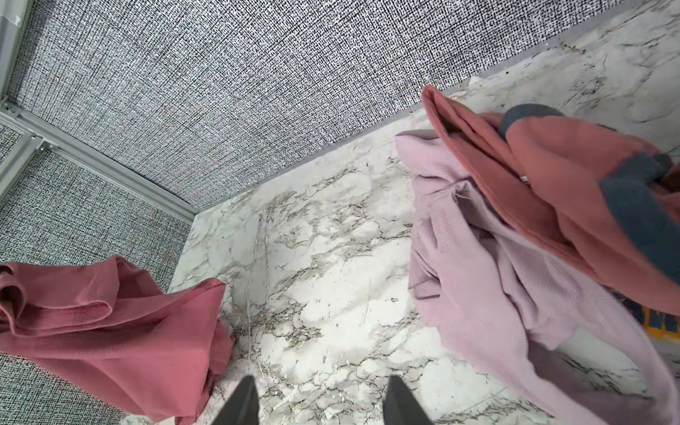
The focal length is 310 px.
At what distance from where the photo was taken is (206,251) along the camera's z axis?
0.730 metres

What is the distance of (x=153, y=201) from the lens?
0.845 metres

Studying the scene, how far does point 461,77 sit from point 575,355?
37.2 centimetres

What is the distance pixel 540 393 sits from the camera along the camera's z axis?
229 mm

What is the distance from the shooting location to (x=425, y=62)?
47.2 cm

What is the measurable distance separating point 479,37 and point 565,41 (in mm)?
98

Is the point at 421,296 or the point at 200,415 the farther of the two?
the point at 200,415

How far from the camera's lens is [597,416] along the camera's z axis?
0.669 ft

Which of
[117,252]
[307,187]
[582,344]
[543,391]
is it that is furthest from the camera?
[117,252]

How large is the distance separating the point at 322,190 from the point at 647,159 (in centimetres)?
41.8

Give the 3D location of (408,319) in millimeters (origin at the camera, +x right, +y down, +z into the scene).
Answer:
(74, 111, 344)

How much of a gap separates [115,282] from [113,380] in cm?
10.9

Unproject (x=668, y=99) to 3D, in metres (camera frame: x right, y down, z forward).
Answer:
(0.290, -0.093, 0.291)

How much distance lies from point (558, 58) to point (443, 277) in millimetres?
293

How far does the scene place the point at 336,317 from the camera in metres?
0.404

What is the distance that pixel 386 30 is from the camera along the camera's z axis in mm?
445

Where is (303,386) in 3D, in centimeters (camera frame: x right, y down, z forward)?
(-4.8, 20.9, 38.7)

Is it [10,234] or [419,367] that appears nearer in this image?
[419,367]

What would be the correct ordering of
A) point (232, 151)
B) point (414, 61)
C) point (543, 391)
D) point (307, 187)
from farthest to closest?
point (232, 151)
point (307, 187)
point (414, 61)
point (543, 391)

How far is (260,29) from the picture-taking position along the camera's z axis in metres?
0.463

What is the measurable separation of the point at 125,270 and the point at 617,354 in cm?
47.1

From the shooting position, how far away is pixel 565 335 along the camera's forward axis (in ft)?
0.752

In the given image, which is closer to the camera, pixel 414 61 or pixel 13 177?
pixel 414 61
